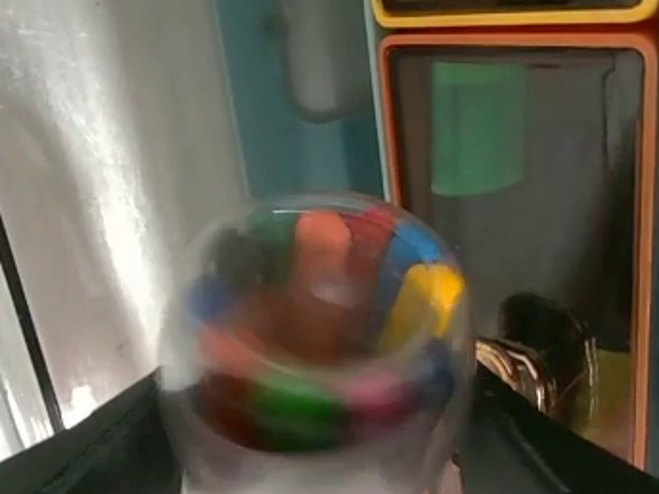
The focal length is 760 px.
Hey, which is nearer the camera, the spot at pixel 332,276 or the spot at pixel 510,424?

The spot at pixel 510,424.

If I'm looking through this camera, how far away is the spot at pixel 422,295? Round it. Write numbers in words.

Thirteen centimetres.

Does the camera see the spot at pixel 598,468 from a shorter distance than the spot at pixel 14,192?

Yes.

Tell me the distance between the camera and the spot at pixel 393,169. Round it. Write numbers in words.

Nineteen centimetres.

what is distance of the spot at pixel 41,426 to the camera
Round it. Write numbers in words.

Twenty-four centimetres.

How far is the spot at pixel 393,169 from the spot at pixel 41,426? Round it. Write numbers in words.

Fourteen centimetres.

